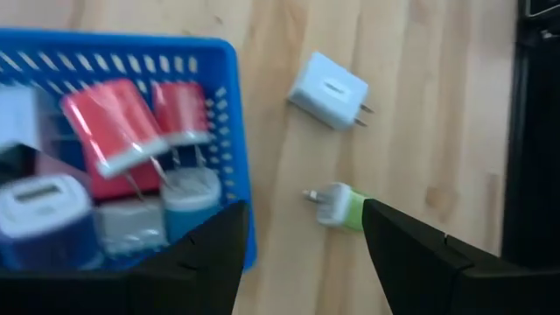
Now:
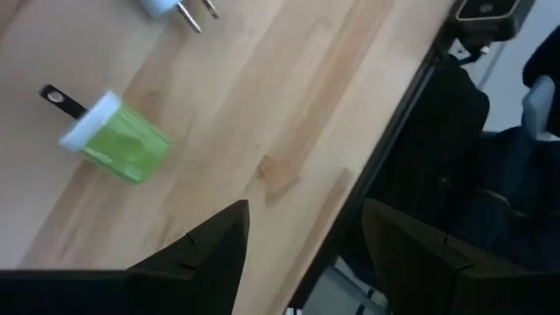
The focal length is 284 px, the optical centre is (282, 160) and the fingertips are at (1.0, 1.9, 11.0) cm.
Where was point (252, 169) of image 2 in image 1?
[422, 200]
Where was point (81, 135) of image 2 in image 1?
[341, 214]
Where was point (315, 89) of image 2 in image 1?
[441, 125]
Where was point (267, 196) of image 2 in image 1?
[440, 217]
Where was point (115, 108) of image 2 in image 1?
[350, 192]
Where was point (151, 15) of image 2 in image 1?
[334, 128]
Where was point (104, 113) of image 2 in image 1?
[346, 196]
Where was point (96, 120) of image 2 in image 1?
[345, 202]
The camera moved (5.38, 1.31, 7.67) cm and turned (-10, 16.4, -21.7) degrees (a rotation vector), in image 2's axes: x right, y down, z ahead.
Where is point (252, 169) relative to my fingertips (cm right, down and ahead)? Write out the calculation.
Same point in image 1: (422, 200)
Lens distortion: small
With the camera's turn undone = (422, 200) rotated by (10, -16.4, 21.7) degrees = (318, 179)
Disparity in x = 318 - 252 = 66 px
Pixels from centre = 318 - 282 = 36 px
Depth = (focal length × move right - pixels from centre × move ahead) / disparity = (284 × 5.38 - 36 × 7.67) / 66 = (1527.92 - 276.12) / 66 = 1251.8 / 66 = 19.0 cm
Right of the camera = (x - centre x) × depth / focal length = (252 - 282) × 19.0 / 284 = -2.0 cm
Down from the camera = (y - centre y) × depth / focal length = (169 - 160) × 19.0 / 284 = 0.6 cm
Offset = (right, down, depth) - fingertips = (-2.0, 0.6, 19.0) - (1.0, 1.9, 11.0) = (-3.0, -1.3, 8.0) cm
Between the fingers? no
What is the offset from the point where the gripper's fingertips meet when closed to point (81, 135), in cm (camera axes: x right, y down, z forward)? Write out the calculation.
Same point in image 1: (341, 214)
Lens distortion: small
With the camera's turn undone = (341, 214) rotated by (10, -16.4, 21.7) degrees = (246, 167)
Disparity in x = 246 - 81 = 165 px
Pixels from centre = 246 - 282 = -36 px
Depth = (focal length × move right - pixels from centre × move ahead) / disparity = (284 × 5.38 - (-36) × 7.67) / 165 = (1527.92 - (-276.12)) / 165 = 1804.04 / 165 = 10.9 cm
Right of the camera = (x - centre x) × depth / focal length = (81 - 282) × 10.9 / 284 = -7.7 cm
Down from the camera = (y - centre y) × depth / focal length = (135 - 160) × 10.9 / 284 = -1.0 cm
Offset = (right, down, depth) - fingertips = (-7.7, -1.0, 10.9) - (1.0, 1.9, 11.0) = (-8.7, -2.9, -0.1) cm
Between the fingers? no
